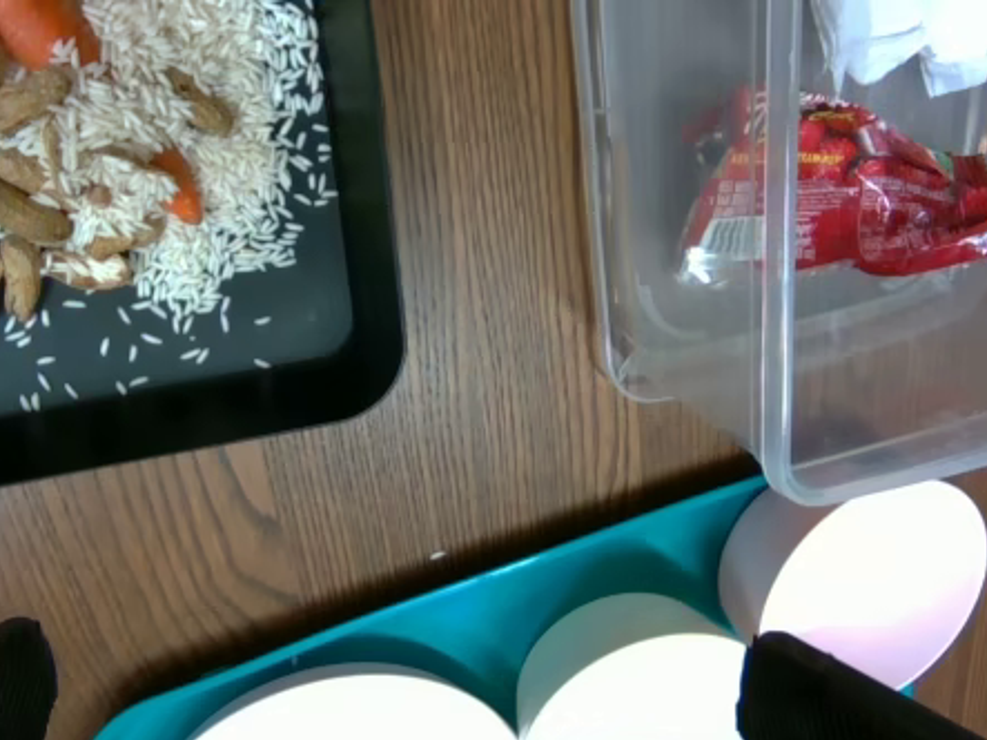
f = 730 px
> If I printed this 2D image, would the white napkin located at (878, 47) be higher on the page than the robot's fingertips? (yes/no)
yes
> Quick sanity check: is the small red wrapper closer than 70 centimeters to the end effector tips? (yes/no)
yes
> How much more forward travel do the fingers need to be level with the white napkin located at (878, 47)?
about 19.8 centimeters
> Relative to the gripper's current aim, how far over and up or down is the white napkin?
right 16.1 centimeters / up 7.4 centimeters
